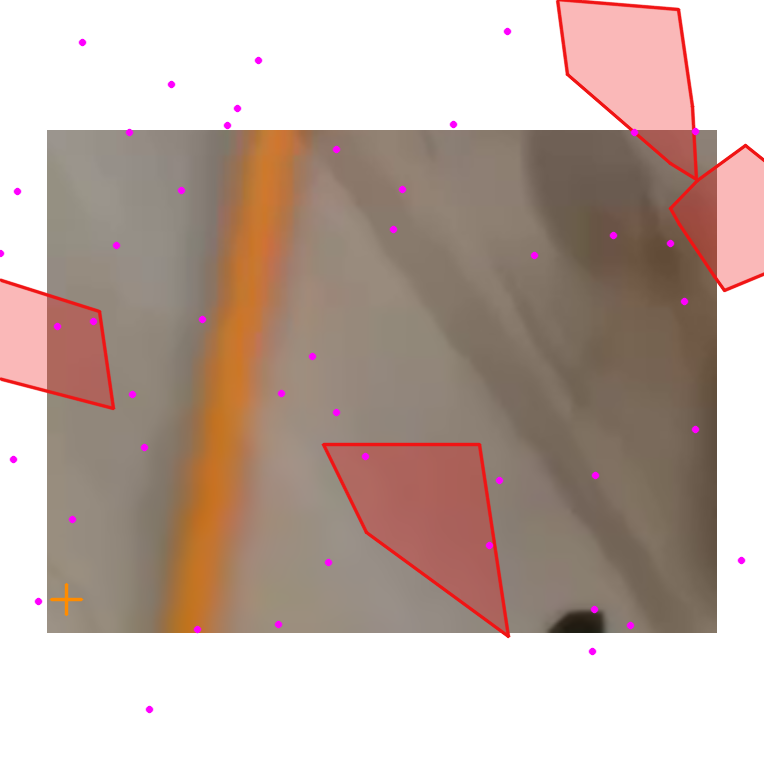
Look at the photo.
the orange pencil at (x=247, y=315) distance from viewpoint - 16 cm
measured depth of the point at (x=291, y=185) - 16 cm
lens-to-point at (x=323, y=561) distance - 17 cm
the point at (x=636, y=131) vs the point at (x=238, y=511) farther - The point at (x=238, y=511)
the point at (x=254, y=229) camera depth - 16 cm
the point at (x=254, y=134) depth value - 16 cm
